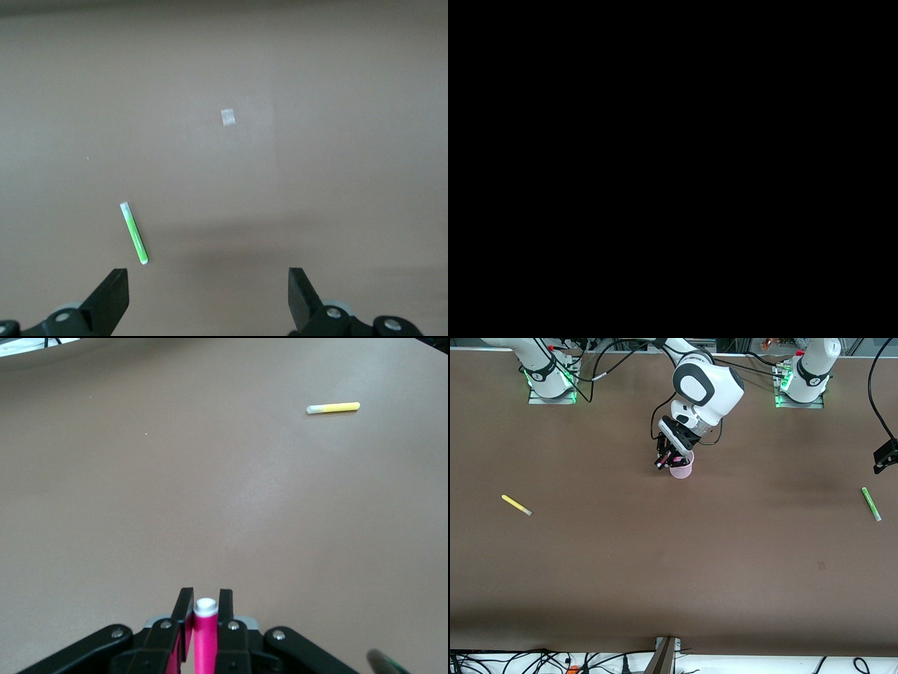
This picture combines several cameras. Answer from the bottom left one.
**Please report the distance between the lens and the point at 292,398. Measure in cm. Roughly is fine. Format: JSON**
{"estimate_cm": 58}

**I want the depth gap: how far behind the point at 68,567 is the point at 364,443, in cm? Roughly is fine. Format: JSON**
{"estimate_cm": 22}

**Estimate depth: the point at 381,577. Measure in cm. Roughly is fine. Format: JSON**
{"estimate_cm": 37}

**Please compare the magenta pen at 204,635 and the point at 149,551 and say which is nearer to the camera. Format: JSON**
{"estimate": "magenta pen at 204,635"}

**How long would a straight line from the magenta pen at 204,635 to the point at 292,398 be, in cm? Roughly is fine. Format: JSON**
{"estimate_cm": 56}

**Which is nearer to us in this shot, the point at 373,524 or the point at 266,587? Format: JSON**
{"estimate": "point at 266,587"}

